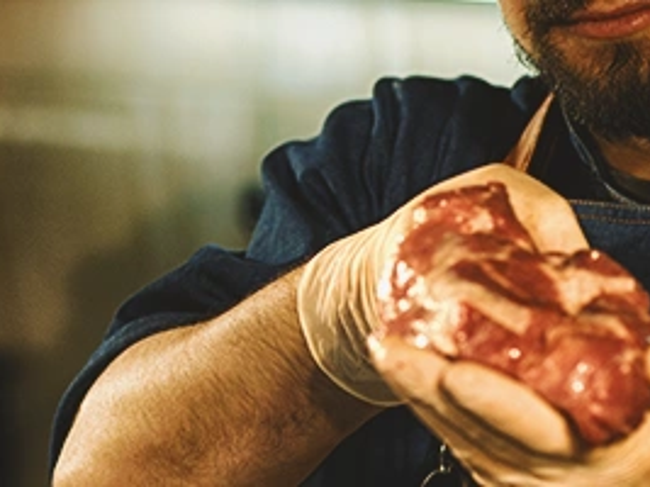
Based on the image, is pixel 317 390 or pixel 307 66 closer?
pixel 317 390

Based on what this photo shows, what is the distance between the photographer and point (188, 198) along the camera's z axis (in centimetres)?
193

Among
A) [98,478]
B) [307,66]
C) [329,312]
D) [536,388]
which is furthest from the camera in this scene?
[307,66]

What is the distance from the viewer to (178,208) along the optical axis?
1939 millimetres

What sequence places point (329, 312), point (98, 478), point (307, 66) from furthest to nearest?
point (307, 66) > point (98, 478) > point (329, 312)

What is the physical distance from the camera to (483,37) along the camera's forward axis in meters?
1.83

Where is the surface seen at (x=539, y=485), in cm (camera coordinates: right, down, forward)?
(8, 9, 88)

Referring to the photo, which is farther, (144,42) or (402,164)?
(144,42)

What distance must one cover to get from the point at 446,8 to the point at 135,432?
745 millimetres

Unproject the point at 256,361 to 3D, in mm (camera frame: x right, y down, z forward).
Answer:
(-33, 58, 1117)

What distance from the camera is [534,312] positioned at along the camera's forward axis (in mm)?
845

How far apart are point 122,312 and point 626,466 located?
501 mm

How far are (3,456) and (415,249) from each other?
46.1 inches

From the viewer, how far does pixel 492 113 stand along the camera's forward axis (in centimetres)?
133

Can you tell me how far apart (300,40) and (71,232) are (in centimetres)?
27

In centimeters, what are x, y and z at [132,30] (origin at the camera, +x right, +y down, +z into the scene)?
(-16, -18, 192)

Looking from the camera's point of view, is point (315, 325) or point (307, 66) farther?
point (307, 66)

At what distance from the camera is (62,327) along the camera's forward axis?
1.98 metres

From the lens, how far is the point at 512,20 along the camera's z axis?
1.19 metres

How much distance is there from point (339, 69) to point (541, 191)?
91cm

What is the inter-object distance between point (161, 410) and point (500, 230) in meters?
0.32

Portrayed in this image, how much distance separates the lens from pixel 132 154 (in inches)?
76.4

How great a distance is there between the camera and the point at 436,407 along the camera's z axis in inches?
33.9
